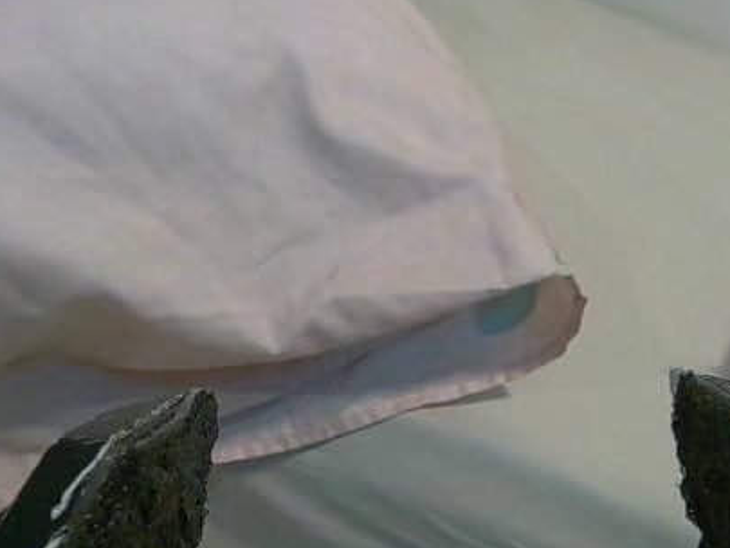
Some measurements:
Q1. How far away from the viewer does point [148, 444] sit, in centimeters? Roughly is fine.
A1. 8

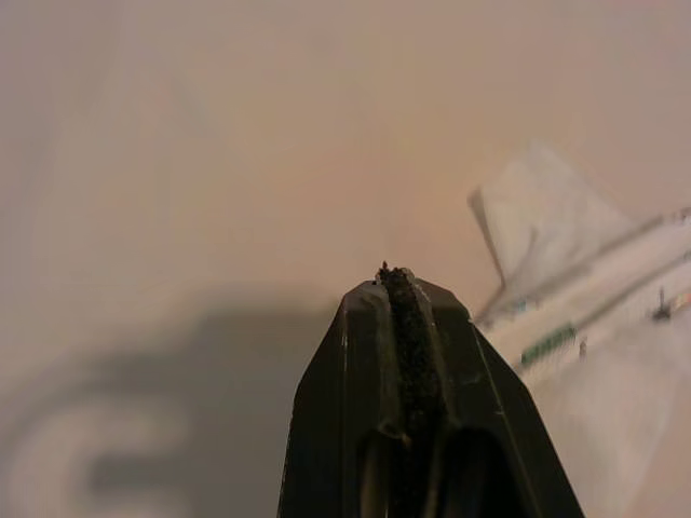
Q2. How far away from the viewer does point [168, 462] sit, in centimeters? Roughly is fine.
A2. 12

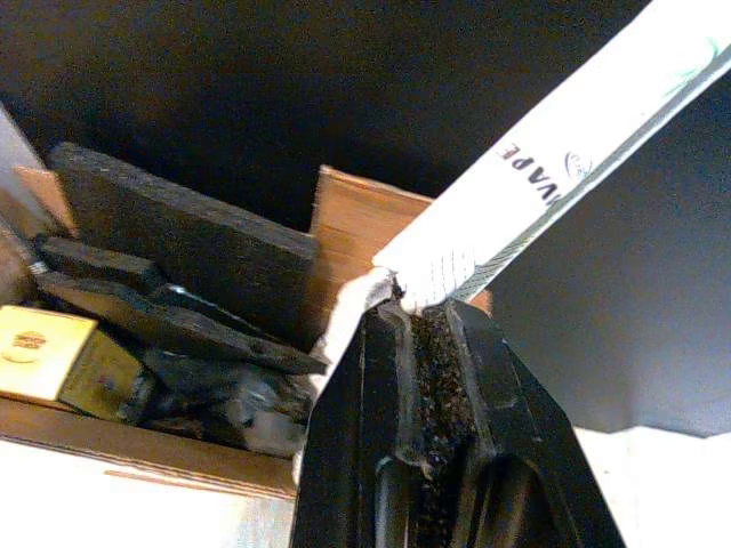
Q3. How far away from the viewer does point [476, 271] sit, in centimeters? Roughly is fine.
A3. 9

